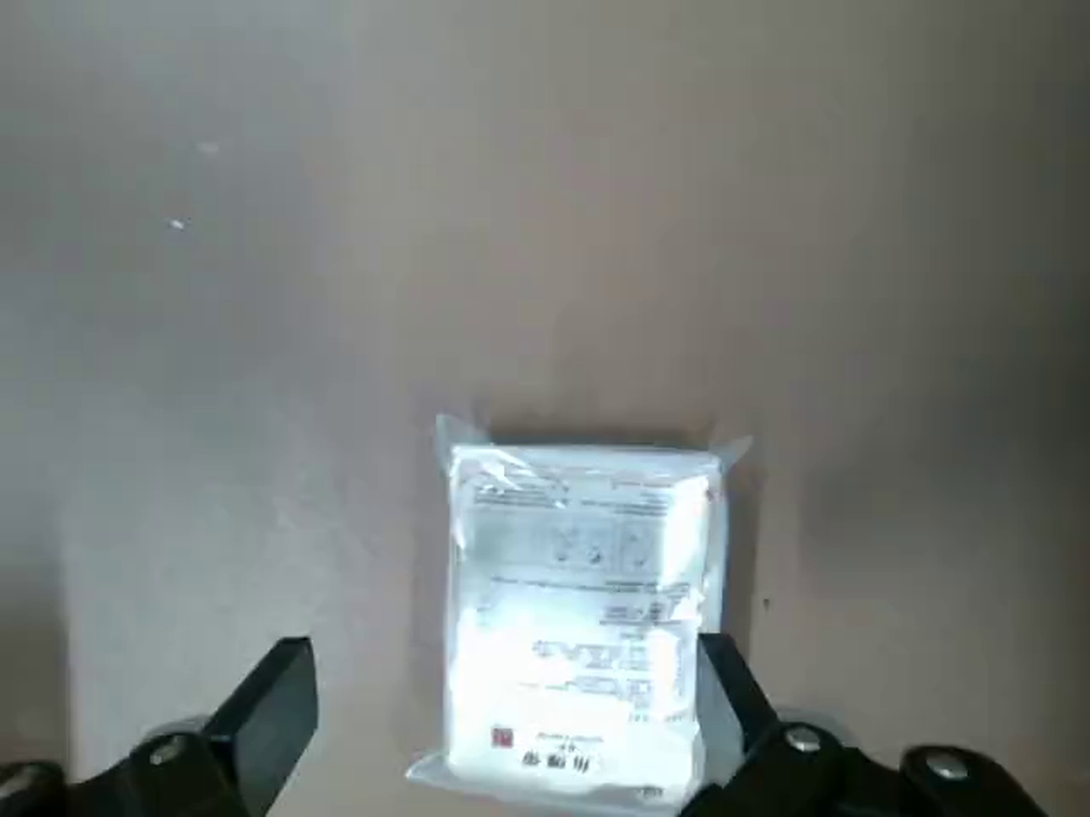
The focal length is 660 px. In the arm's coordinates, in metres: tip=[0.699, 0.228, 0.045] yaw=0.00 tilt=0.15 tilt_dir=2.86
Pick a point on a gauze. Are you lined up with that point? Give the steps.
Gauze: pixel (579, 581)
Spot straight below the gripper: (529, 603)
Error right in the image ≈ 0.014 m
Error up in the image ≈ 0.007 m
Image right, in the arm's axes = (cos(yaw), sin(yaw)) = (cos(0.00), sin(0.00)) = (1.000, 0.000)
Image up, in the arm's axes = (-sin(yaw), cos(yaw)) = (0.000, 1.000)
Move = error right × image right + error up × image up = 0.014 × (1.000, 0.000) + 0.007 × (0.000, 1.000) = (0.014, 0.007) m
Goal = tip + move = (0.699, 0.228) + (0.014, 0.007) = (0.713, 0.235) m
Length of the move = √(0.014² + 0.007²) = 0.016 m
Lined up (within 0.02 m)? 0.016 < 0.02, so yes
